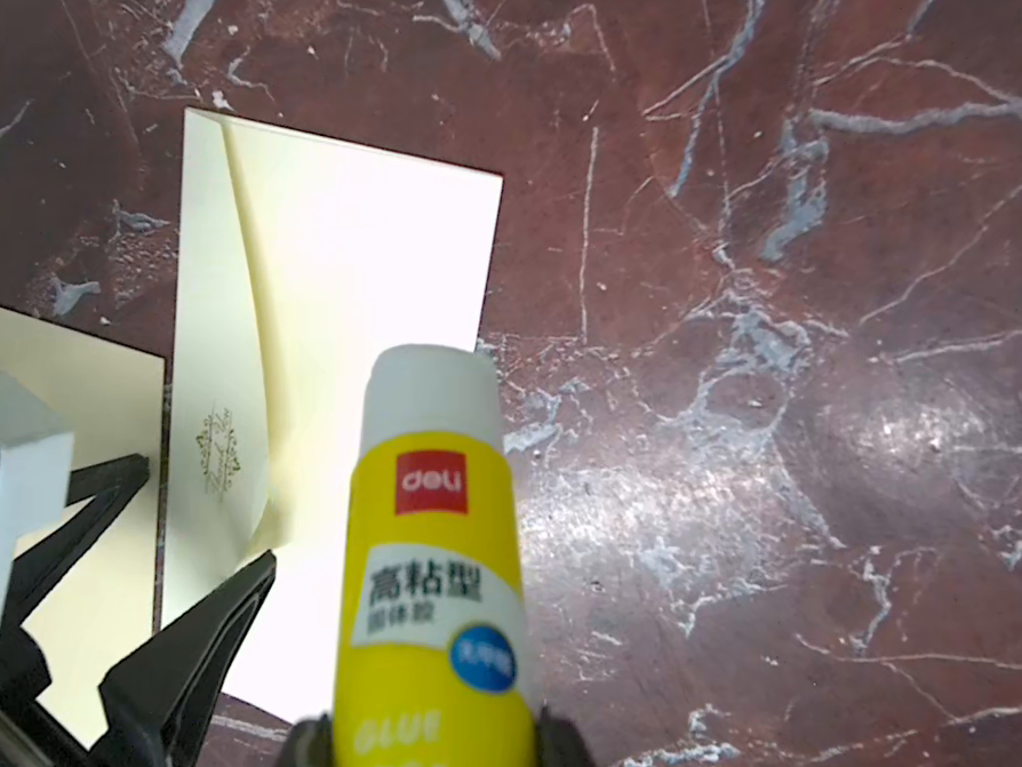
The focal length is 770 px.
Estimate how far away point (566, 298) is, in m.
0.238
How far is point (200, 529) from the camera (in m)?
0.306
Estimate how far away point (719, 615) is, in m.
0.250
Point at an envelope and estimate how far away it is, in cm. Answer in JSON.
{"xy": [335, 240], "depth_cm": 25.7}
